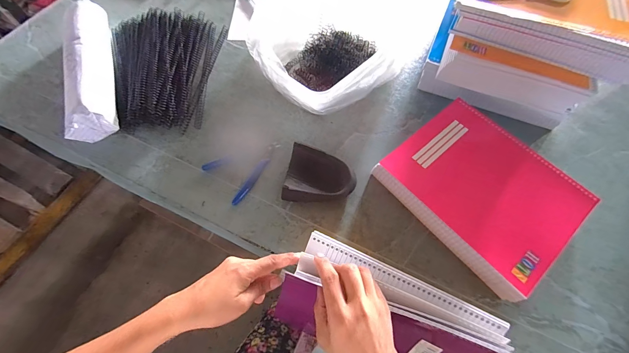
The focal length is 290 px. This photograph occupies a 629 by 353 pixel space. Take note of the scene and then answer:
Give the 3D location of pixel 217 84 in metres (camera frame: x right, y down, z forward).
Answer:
(-0.185, -0.176, 0.551)

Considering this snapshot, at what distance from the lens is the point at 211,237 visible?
1.023 m

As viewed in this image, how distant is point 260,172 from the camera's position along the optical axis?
0.466 metres

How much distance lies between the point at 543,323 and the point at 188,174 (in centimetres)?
54.5

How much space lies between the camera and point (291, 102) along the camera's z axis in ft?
1.740

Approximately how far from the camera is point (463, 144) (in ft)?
1.493

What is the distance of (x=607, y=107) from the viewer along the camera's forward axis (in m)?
0.553

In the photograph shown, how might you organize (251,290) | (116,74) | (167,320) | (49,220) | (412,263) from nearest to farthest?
(167,320) → (251,290) → (412,263) → (116,74) → (49,220)

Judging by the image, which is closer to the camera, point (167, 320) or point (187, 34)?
point (167, 320)

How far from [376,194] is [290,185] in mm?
137

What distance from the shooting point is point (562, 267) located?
1.351 feet

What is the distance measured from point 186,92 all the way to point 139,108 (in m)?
0.085

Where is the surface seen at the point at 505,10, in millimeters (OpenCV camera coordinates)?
(265, -231, 401)

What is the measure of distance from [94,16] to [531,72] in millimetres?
801

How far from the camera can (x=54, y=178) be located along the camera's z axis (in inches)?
48.54

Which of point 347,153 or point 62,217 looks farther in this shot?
point 62,217

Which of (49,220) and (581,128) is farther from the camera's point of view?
(49,220)

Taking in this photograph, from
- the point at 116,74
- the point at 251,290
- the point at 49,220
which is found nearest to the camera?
the point at 251,290

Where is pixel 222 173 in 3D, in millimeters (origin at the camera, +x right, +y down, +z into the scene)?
(-147, -5, 464)

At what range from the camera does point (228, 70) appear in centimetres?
56.9

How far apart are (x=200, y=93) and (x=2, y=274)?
1.405 m

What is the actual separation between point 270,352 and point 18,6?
1487 millimetres

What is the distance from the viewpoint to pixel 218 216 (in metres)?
0.435
